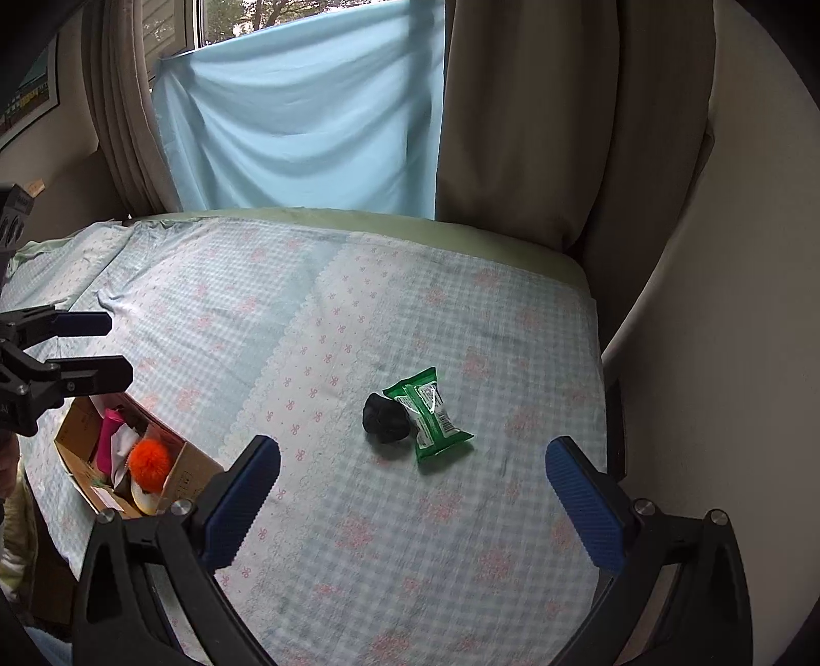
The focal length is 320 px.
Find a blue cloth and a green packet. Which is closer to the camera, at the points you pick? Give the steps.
Blue cloth: pixel (320, 111), depth ≈ 73.7 cm
Green packet: pixel (419, 396), depth ≈ 39.7 cm
Compare the depths: 39.7 < 73.7
Closer to the camera: green packet
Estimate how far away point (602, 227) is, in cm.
57.2
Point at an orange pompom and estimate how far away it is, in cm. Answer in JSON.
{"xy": [152, 459], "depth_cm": 28.1}
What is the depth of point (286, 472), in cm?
37.0
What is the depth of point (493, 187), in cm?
62.3
